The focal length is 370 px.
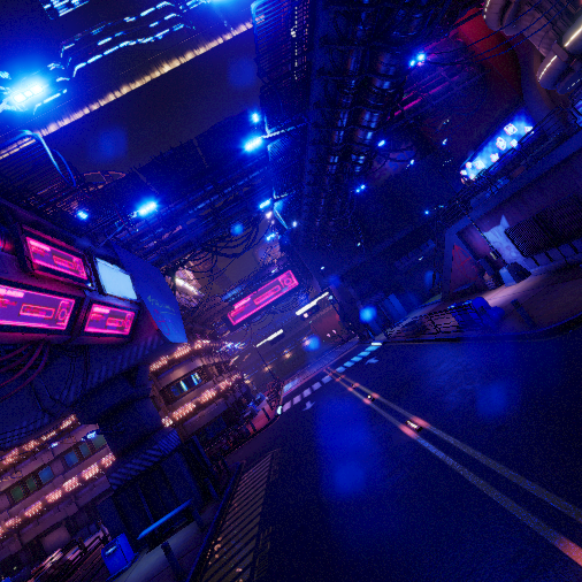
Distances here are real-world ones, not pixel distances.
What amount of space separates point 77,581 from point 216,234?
21.6 metres

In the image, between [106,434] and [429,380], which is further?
[106,434]

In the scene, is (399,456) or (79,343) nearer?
(399,456)

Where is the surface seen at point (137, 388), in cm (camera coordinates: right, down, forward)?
(-806, 502, 1980)

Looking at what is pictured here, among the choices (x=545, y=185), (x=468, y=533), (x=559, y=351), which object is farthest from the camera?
(x=545, y=185)

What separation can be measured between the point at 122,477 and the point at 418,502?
50.6ft

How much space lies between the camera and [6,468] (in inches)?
1293

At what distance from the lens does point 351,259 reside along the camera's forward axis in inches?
1544

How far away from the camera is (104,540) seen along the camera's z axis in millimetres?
20154

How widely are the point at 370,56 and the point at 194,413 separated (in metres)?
30.6

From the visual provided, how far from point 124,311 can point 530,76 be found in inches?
1295

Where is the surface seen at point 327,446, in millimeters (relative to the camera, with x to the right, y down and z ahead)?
(1454, 6161, 15195)

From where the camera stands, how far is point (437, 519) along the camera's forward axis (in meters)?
7.08

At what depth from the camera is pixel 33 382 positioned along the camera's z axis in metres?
18.9

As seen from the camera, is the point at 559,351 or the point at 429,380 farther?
the point at 429,380

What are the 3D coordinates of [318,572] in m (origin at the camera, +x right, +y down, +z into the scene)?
(0.55, 5.69, 7.93)

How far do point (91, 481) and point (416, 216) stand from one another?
133 feet

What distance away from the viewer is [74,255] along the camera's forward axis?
1321 cm

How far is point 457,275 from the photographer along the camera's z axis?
27.2 m

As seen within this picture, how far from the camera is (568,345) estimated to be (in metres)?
10.1

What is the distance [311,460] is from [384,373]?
25.9 feet

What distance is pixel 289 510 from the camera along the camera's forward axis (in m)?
11.8

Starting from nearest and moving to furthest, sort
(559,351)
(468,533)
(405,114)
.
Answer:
(468,533)
(559,351)
(405,114)
